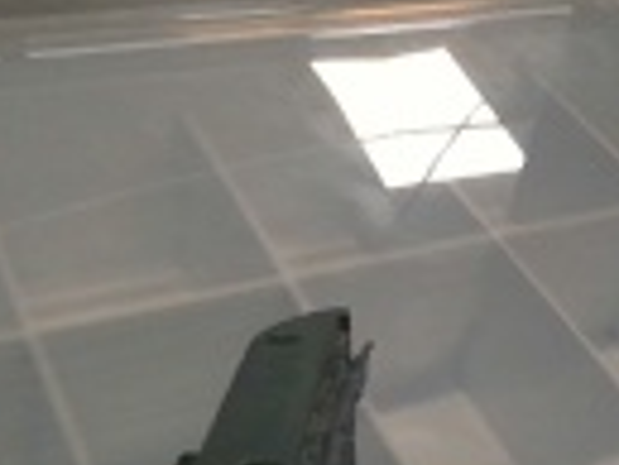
Please verify whether the lens is less than 210 millimeters from the spot at 59,45. Yes or no?
No
Using depth, how far is the spot at 295,69 from the spot at 208,79 in millimeters? Number only.
25
The spot at 602,2 is how far from the camera in millimeters? Number only.
343
Report the depth value at the spot at 295,69. Report lengths in millimeters. Number only.
302
Depth estimate for the spot at 208,79, please. Report lengths in millimeters. Number only.
292
Roughly how far is the spot at 602,2 from the spot at 59,45 in the actual scene in millimeters? Number only.
173
